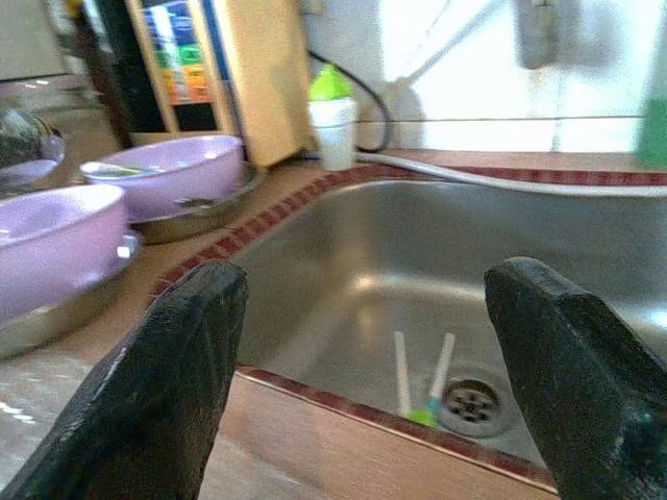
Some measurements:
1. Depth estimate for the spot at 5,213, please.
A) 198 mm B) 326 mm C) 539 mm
B) 326 mm
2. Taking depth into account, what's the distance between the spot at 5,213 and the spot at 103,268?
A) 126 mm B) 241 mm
A) 126 mm
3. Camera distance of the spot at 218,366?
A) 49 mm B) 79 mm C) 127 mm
B) 79 mm
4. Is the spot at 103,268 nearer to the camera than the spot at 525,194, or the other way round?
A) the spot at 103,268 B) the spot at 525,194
A) the spot at 103,268
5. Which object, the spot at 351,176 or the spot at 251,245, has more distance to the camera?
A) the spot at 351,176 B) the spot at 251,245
A) the spot at 351,176
